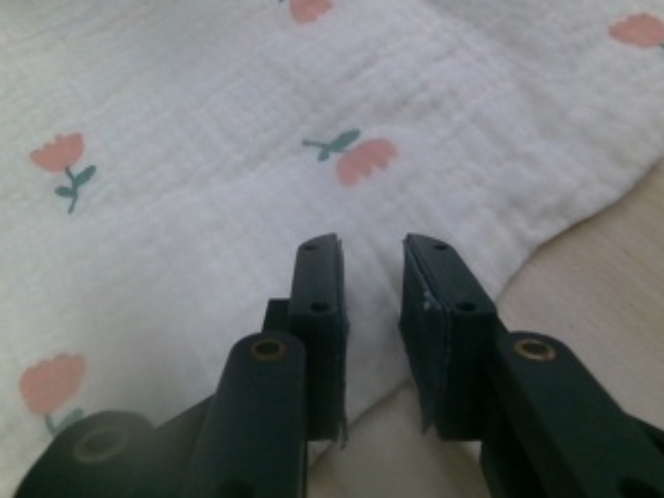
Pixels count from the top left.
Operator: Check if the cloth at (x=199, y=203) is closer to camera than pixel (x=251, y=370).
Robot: no
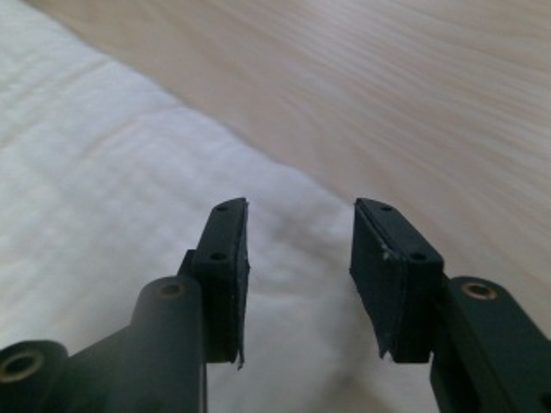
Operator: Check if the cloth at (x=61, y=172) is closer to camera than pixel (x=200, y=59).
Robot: yes
